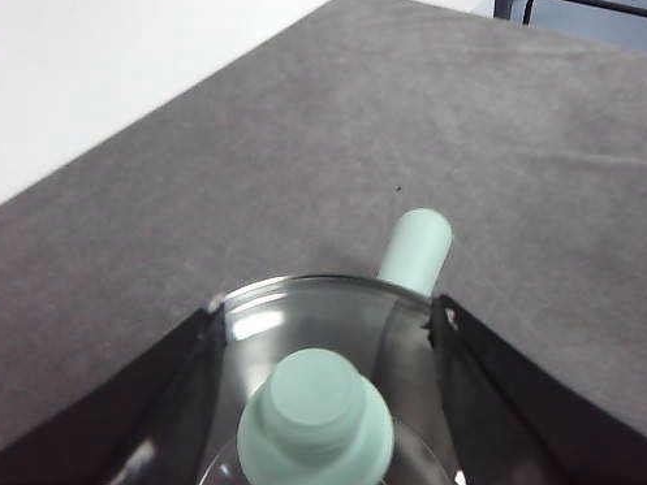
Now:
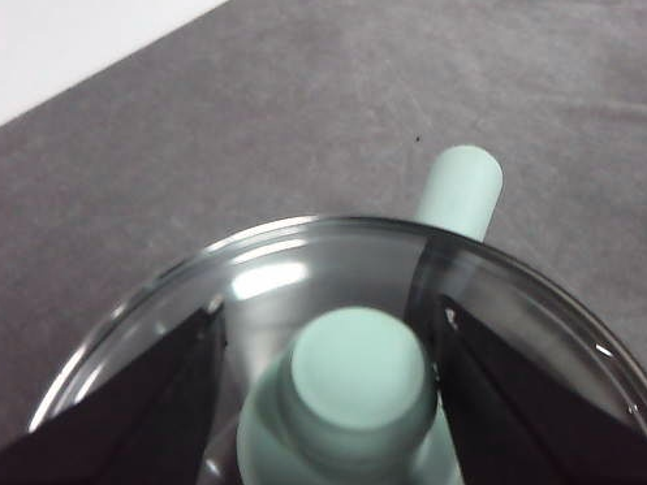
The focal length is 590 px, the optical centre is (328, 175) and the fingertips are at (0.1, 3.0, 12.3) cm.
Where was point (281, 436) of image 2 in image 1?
[265, 433]
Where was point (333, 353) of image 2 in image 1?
[296, 378]
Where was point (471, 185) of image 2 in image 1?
[423, 244]
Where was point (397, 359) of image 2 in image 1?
[339, 381]
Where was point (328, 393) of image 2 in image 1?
[293, 404]
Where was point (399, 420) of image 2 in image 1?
[339, 419]
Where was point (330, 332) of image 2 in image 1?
[294, 365]
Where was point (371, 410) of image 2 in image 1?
[320, 413]
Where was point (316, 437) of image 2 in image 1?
[285, 432]
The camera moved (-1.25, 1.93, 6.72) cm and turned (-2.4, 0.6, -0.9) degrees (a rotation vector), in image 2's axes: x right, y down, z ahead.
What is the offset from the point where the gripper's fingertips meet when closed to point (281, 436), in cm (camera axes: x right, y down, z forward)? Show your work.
Match in image 1: (265, 433)
Lens distortion: small
With the camera's turn undone = (265, 433) rotated by (2.4, -0.6, 0.9) degrees = (256, 403)
Parallax in y = 403 − 436 = -33 px
Pixels from centre = 403 − 175 = 228 px
Depth = (focal length × move down − pixels from centre × move ahead) / parallax = (590 × 1.93 − 228 × 6.72) / (-33) = (1138.7 − 1532.16) / (-33) = -393.46 / (-33) = 11.9 cm
Right of the camera = (x − centre x) × depth / focal length = (281 − 328) × 11.9 / 590 = -0.9 cm
Down from the camera = (y − centre y) × depth / focal length = (436 − 175) × 11.9 / 590 = 5.3 cm
From the fingertips = (right, down, depth) − fingertips = (-0.9, 5.3, 11.9) − (0.1, 3.0, 12.3) = (-1.0, 2.3, -0.4) cm
Between the fingers? no
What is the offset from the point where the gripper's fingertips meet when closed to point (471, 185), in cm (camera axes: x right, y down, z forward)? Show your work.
Match in image 1: (423, 244)
Lens distortion: small
With the camera's turn undone = (423, 244) rotated by (2.4, -0.6, 0.9) degrees = (415, 220)
Parallax in x = 415 − 471 = -56 px
Pixels from centre = 415 − 328 = 87 px
Depth = (focal length × move right − pixels from centre × move ahead) / parallax = (590 × (-1.25) − 87 × 6.72) / (-56) = (-737.5 − 584.64) / (-56) = -1322.14 / (-56) = 23.6 cm
Right of the camera = (x − centre x) × depth / focal length = (471 − 328) × 23.6 / 590 = 5.7 cm
Down from the camera = (y − centre y) × depth / focal length = (185 − 175) × 23.6 / 590 = 0.4 cm
From the fingertips = (right, down, depth) − fingertips = (5.7, 0.4, 23.6) − (0.1, 3.0, 12.3) = (5.6, -2.6, 11.3) cm
Between the fingers? no
